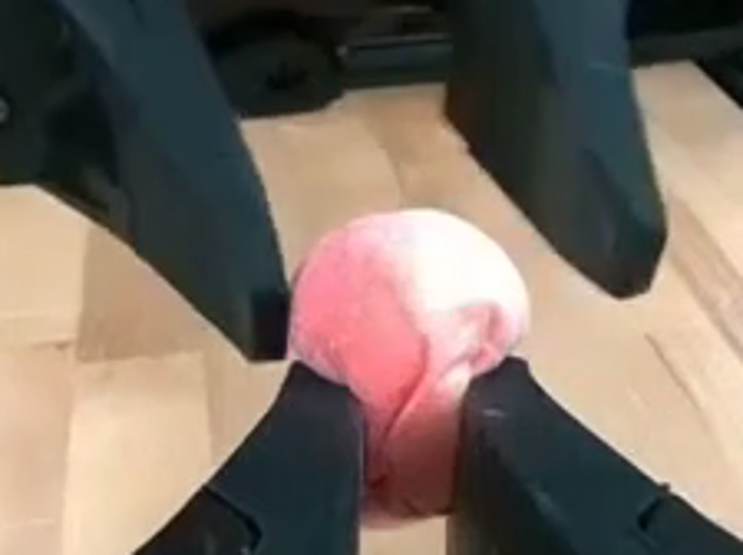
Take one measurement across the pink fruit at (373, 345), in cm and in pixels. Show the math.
Actual size ~ 1.9 cm
Endpoints: (291, 310), (467, 386)
Apparent size = sqrt((467 - 291)**2 + (386 - 310)**2) = 192 px
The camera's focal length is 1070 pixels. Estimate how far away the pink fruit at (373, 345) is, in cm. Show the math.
Depth = focal length * actual size / apparent size = 1070 * 1.9 / 192 = 10.6 cm
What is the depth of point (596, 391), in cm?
36.9
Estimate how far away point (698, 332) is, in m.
0.396
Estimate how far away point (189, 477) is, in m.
0.343
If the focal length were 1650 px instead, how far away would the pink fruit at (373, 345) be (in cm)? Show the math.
Depth = focal length * actual size / apparent size = 1650 * 1.9 / 192 = 16.3 cm
